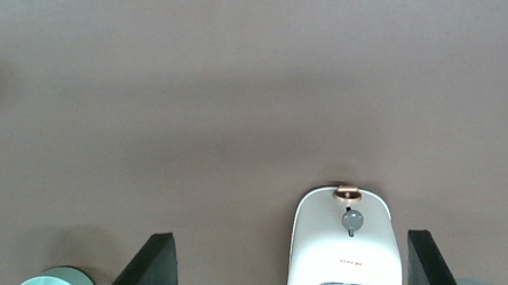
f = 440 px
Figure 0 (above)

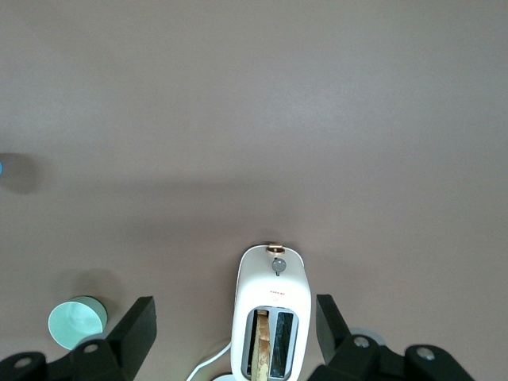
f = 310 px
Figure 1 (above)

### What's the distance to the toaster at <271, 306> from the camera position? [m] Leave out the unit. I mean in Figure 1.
0.520

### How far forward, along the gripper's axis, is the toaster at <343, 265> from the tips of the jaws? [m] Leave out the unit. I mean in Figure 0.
0.305

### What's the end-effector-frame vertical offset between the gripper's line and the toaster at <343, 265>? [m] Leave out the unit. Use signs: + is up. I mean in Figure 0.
-0.179

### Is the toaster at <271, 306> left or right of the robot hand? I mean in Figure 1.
right

